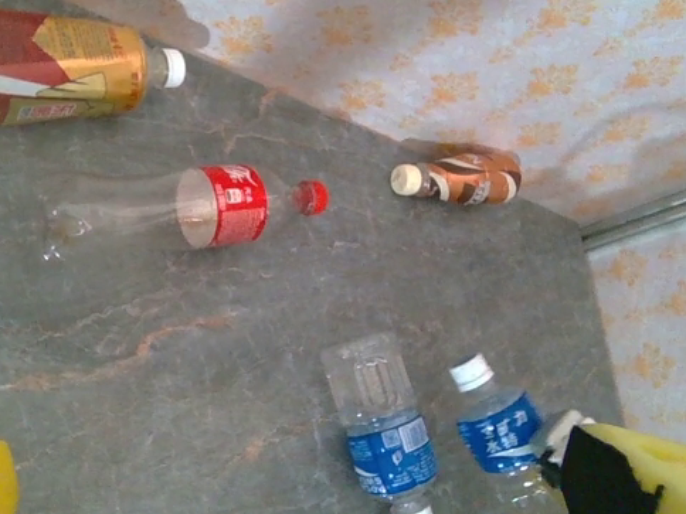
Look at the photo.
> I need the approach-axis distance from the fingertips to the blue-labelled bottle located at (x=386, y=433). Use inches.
About 9.9in
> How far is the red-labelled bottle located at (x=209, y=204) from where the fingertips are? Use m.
About 0.319m
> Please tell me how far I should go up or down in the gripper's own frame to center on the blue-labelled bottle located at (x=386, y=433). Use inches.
9.5in down
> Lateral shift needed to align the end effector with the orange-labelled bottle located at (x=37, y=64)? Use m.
0.162m to the left
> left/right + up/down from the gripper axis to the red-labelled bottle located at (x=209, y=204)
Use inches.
2.2in to the left, then 2.9in down
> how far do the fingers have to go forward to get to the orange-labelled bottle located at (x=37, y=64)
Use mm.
About 303mm
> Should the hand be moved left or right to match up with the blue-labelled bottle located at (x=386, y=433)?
Right
